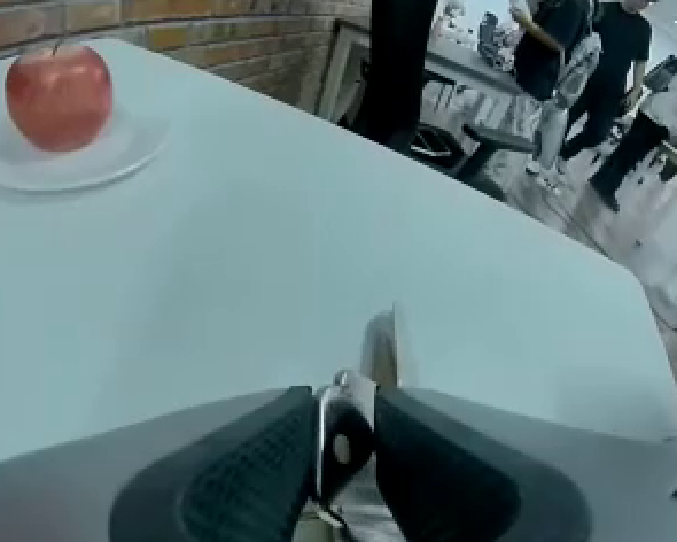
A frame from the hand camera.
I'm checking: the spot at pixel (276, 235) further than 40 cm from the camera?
Nope.
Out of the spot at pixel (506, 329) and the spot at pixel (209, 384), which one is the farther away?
The spot at pixel (506, 329).
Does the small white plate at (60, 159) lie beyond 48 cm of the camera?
Nope.
